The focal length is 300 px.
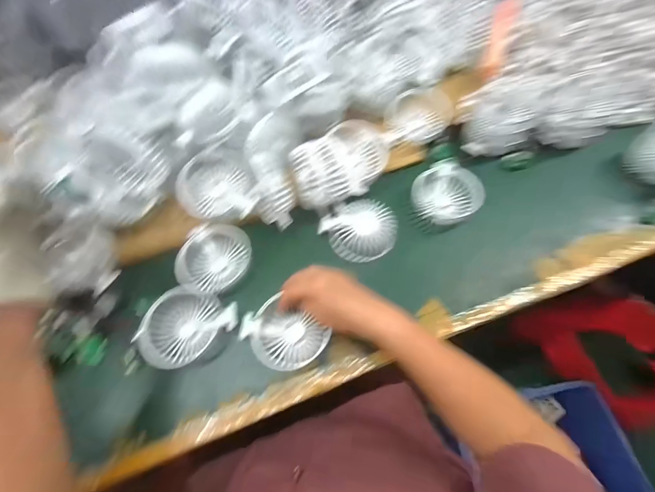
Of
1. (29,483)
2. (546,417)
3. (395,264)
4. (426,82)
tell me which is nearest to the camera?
(29,483)

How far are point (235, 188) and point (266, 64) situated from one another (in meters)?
0.207

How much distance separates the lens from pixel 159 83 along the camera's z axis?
418 millimetres

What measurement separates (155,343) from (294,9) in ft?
1.848

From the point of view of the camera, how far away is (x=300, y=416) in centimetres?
43.9

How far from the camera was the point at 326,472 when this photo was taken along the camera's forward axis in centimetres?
28.6

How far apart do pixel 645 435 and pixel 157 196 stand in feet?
4.026

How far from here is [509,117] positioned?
469 millimetres

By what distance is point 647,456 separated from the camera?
75.8 cm

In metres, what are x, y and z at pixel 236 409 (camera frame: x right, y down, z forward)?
(-0.103, 0.185, 0.340)

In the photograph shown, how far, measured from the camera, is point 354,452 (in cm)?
32.7

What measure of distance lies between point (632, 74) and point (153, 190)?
0.837 meters

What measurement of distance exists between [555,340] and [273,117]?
1.141m

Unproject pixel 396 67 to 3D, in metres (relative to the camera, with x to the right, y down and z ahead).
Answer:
(0.112, -0.292, 0.491)

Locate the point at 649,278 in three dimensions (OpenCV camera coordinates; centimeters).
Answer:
(80.2, 8.2, 74.7)

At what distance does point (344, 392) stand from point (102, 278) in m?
0.372

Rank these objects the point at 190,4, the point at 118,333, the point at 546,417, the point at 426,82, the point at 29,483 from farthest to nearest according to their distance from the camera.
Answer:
the point at 546,417 → the point at 426,82 → the point at 190,4 → the point at 118,333 → the point at 29,483

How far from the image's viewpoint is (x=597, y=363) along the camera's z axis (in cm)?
87.7

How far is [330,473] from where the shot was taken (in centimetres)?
28.3

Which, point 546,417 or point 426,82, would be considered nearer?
point 426,82

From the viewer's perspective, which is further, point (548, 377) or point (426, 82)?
point (548, 377)

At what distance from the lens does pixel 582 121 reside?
0.465 meters

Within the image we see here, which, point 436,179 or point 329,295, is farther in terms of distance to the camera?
point 436,179
